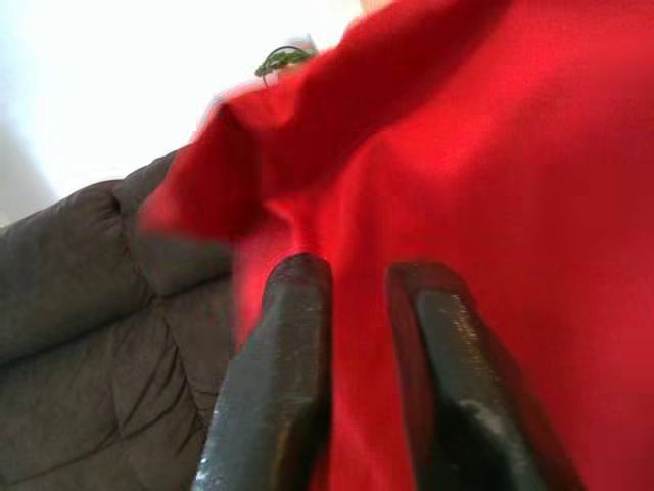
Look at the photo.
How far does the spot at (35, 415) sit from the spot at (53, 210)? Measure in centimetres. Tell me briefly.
Around 37.5 centimeters.
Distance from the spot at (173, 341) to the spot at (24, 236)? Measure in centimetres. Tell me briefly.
Somewhere around 30.7 centimeters.
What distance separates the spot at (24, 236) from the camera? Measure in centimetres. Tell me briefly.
Around 69.5 centimeters.
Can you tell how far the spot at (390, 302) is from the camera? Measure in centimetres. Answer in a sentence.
It's roughly 8.2 centimeters from the lens.
